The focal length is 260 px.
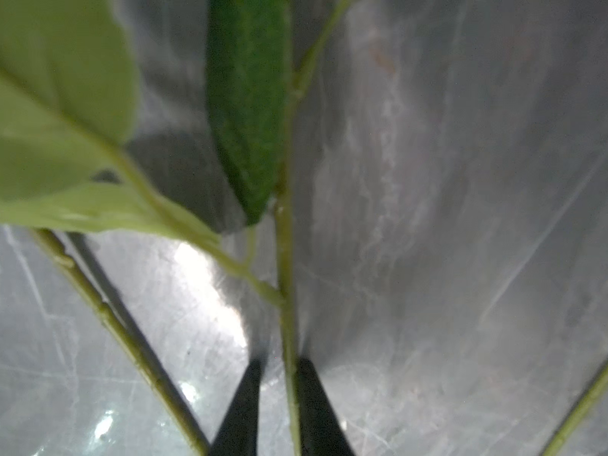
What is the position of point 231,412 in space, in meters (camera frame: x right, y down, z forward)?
(-0.019, 0.046, 0.066)

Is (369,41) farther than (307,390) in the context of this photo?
No

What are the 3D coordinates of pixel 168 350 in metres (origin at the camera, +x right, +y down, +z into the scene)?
(-0.045, 0.038, 0.080)

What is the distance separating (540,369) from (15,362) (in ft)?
0.594

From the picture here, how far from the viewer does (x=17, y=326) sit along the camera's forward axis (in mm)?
73

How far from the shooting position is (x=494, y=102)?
61 mm

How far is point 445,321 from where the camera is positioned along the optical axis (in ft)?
0.273

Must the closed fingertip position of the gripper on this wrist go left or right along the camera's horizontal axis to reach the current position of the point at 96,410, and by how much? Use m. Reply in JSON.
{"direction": "left", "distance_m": 0.072}

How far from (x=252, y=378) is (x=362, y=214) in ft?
0.192

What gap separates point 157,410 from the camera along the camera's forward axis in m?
0.092

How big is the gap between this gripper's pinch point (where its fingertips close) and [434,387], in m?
0.055

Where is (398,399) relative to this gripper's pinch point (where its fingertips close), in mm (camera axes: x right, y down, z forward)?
(42, 7, 1)

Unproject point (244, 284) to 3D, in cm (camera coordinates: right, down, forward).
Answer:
(-1.7, 1.5, 7.1)

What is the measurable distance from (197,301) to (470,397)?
103mm

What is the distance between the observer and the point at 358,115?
0.059 m

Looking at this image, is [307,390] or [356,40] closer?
[356,40]

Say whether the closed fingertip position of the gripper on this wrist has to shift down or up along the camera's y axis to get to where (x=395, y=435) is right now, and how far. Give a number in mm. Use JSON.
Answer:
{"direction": "down", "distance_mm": 26}

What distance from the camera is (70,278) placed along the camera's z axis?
0.068 meters

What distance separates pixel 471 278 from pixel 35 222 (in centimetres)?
12.1

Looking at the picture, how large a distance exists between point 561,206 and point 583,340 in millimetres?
50

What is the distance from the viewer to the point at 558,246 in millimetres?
76

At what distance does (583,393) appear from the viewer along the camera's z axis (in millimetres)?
101

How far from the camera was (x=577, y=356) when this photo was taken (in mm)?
93

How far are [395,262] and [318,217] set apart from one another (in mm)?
26

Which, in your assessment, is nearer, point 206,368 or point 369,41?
point 369,41
